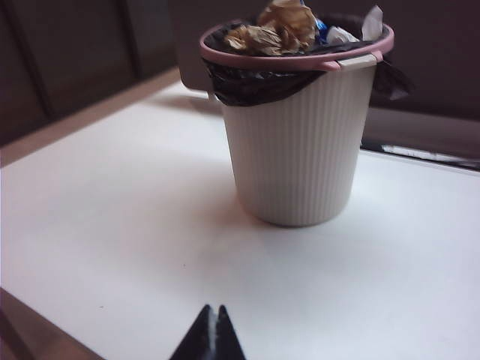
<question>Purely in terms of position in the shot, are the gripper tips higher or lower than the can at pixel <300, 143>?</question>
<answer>lower</answer>
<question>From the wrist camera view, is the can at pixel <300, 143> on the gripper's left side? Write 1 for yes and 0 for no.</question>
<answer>0</answer>
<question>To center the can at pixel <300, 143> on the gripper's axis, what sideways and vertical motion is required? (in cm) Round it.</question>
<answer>right by 7 centimetres, down by 10 centimetres</answer>
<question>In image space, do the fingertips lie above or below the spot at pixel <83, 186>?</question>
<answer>below</answer>
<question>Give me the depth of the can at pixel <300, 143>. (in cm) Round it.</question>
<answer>42 centimetres</answer>
